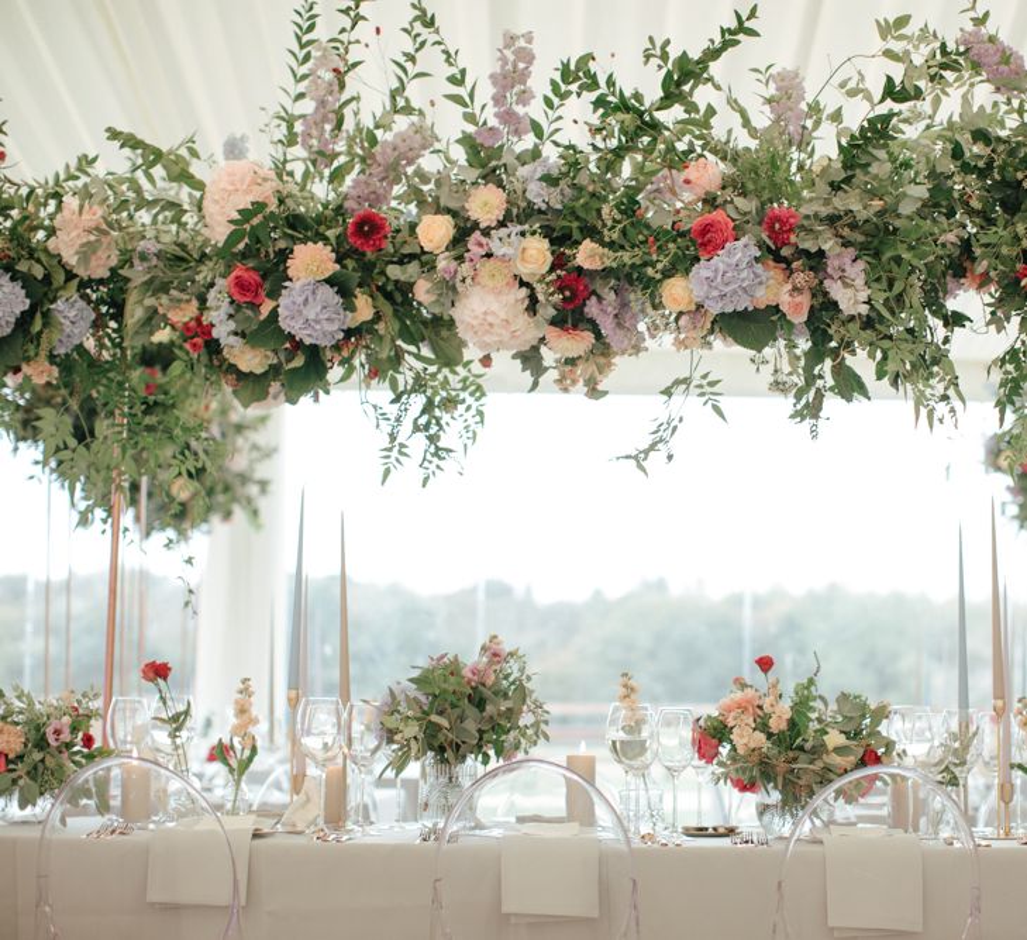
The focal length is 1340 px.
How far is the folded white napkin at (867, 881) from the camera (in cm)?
237.7
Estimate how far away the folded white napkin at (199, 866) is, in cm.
237.7
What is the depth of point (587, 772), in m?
2.289
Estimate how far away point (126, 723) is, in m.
2.986
